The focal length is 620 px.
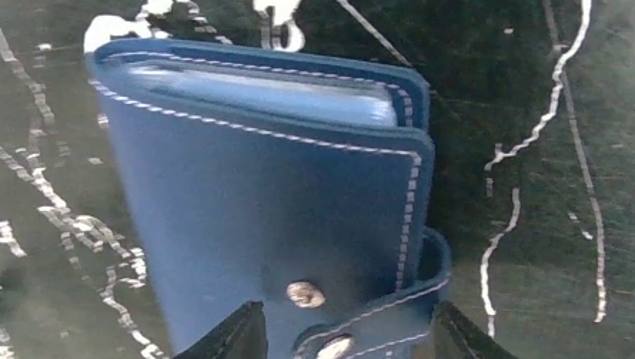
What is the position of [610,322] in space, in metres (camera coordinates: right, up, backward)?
(0.076, -0.037, -0.154)

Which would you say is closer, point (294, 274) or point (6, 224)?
point (294, 274)

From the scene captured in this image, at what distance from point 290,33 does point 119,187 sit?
76 mm

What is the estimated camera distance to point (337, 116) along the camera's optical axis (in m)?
0.123

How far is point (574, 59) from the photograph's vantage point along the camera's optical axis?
0.116 meters

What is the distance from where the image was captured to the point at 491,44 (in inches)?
4.70

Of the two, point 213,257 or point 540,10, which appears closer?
point 540,10

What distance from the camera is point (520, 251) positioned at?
14.8cm

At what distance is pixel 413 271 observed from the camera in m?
0.136

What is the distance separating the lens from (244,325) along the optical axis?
12.3cm

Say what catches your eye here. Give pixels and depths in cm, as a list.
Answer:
- bare metal stud (304, 295): 14.9 cm

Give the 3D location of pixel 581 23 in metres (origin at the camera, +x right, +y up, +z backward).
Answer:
(0.048, 0.028, -0.112)

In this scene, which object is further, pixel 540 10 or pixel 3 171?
pixel 3 171

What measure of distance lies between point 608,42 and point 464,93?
2.9 cm

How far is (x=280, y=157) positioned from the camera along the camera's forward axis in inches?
4.99

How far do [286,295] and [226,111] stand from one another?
0.167 ft

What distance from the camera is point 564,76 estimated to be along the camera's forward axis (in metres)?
0.119

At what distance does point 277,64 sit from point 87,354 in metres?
0.175
